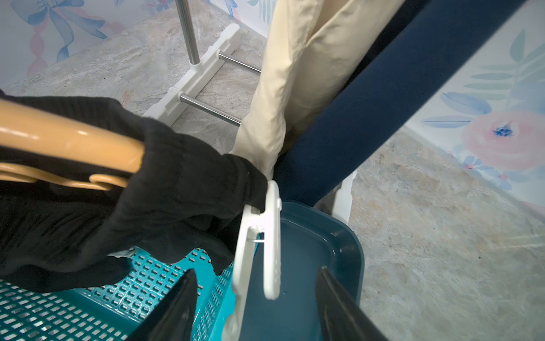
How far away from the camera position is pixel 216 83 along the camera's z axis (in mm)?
488

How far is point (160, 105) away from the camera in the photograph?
0.388 meters

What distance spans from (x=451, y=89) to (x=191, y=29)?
55.3 cm

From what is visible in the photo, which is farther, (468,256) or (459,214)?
(459,214)

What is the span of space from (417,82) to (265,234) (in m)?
0.106

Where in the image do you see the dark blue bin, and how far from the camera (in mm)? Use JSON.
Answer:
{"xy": [327, 236], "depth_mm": 347}

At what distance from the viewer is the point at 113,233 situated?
83mm

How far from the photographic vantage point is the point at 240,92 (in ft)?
1.597

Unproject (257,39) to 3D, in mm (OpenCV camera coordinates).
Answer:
(-10, -373, 583)

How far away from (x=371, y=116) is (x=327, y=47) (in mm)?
49

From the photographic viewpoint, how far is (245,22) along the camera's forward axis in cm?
61.6

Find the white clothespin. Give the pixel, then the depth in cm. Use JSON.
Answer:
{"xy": [273, 236], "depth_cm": 10.4}

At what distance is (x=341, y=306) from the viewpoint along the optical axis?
6.6 centimetres

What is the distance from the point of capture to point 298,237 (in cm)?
34.8

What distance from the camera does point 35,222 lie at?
4.04 inches

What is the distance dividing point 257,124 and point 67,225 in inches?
5.06

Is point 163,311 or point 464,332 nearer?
point 163,311

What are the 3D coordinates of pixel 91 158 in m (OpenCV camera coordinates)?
(-0.058, -0.004, 0.066)

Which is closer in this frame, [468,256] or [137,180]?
[137,180]
